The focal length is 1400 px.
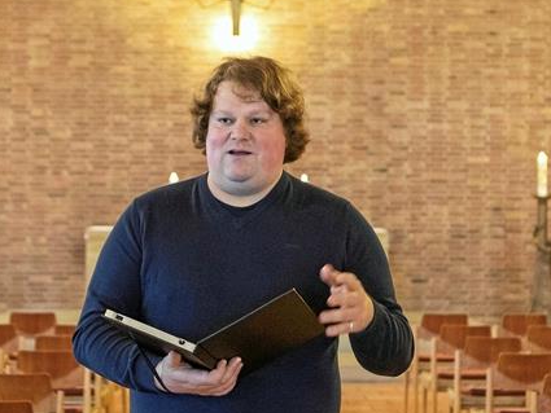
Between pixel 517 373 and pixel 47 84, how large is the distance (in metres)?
8.05

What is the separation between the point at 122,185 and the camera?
1454 cm

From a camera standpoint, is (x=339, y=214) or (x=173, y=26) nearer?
(x=339, y=214)

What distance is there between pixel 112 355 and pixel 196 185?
39 cm

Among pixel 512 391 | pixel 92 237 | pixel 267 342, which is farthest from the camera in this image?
pixel 92 237

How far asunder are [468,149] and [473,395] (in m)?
6.84

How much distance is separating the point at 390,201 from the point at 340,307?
12.2 meters

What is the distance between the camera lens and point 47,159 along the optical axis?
14452mm

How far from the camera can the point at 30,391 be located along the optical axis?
6524mm

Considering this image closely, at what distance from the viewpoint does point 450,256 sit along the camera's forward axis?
580 inches

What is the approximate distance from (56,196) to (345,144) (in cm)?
306

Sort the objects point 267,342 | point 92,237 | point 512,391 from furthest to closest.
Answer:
point 92,237
point 512,391
point 267,342

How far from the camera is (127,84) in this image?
14.5 metres

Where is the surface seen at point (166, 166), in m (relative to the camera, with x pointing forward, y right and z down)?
(14.59, -1.14, -0.42)

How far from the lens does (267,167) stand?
2.68m

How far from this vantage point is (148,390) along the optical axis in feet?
8.61

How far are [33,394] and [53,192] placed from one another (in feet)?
26.5

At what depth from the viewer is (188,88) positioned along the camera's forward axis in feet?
47.5

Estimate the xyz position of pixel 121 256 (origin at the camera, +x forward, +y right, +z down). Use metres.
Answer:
(2.74, -0.30, 0.10)

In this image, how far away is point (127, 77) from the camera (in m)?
14.5

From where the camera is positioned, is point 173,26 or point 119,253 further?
point 173,26

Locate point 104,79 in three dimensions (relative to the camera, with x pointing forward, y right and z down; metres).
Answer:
(14.53, -1.79, -1.33)

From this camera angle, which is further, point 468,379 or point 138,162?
point 138,162
